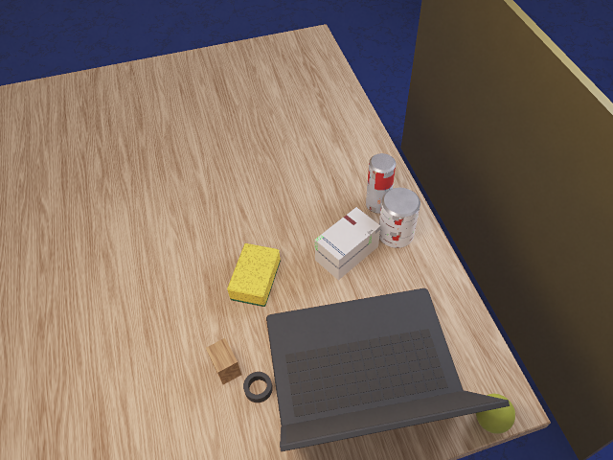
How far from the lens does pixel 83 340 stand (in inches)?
39.53

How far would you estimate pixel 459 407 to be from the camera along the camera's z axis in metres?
0.731

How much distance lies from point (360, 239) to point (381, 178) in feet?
0.431

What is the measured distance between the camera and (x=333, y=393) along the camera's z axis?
91.2cm

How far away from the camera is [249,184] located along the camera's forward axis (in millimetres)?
1218

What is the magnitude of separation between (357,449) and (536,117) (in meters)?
0.829

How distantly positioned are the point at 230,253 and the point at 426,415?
53.8 cm

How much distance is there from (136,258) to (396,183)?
0.574 metres

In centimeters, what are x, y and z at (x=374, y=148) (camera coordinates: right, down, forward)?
(16.0, -19.3, 127.4)

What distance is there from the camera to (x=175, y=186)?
1.222 m

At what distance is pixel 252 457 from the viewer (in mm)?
869

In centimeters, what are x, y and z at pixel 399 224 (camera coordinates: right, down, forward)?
(17.9, -1.0, 103.3)

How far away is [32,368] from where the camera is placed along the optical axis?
97.6 centimetres

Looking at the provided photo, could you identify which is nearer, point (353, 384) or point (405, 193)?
point (353, 384)

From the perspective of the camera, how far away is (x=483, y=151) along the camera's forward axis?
1.494m

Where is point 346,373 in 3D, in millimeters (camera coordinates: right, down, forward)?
(69, 247, 933)

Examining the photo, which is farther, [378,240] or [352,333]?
[378,240]

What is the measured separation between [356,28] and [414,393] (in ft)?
6.947

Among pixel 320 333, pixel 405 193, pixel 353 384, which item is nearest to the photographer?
pixel 353 384

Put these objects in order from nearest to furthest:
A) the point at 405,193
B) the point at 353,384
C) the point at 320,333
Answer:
the point at 353,384 → the point at 320,333 → the point at 405,193

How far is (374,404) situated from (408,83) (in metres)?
1.758

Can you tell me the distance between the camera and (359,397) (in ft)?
2.978
